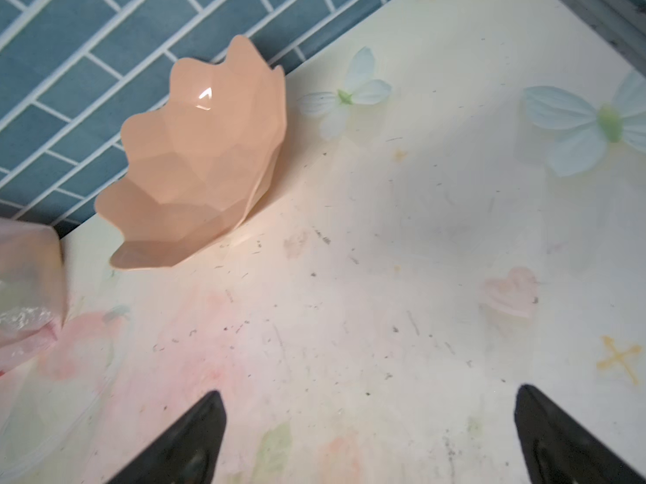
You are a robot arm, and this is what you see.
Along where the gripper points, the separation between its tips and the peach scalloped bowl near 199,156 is 33.8 cm.
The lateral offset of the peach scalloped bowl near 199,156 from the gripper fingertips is 22.0 cm left.
